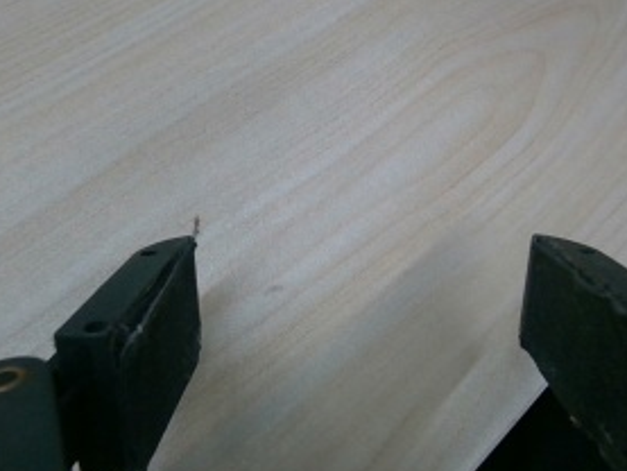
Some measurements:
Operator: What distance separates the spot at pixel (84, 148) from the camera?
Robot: 12.5 cm
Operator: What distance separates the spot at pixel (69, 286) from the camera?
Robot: 11.2 cm
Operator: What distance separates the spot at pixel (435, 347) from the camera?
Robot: 11.4 cm
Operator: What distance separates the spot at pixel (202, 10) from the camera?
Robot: 14.5 cm
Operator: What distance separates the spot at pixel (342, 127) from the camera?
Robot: 13.4 cm
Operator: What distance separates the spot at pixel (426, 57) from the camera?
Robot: 14.5 cm
